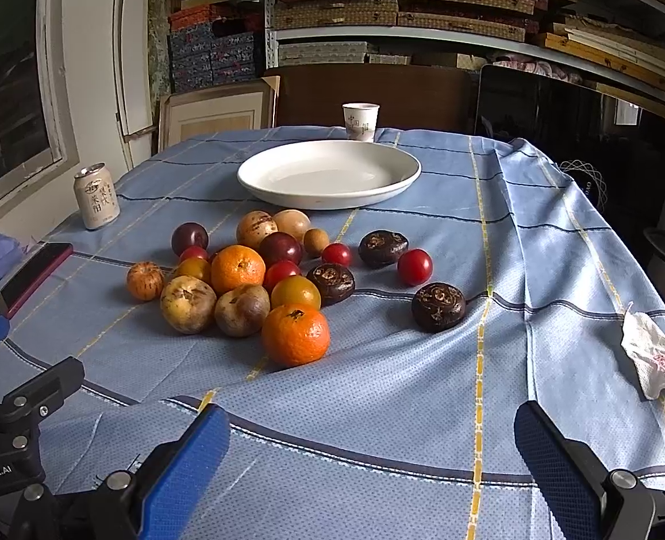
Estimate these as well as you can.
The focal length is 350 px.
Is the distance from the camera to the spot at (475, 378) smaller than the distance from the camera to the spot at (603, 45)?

Yes

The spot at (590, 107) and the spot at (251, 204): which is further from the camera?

The spot at (590, 107)

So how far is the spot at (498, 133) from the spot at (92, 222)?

1376 mm

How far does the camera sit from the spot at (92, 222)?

452 mm

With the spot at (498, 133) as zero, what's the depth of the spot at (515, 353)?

-1014 mm

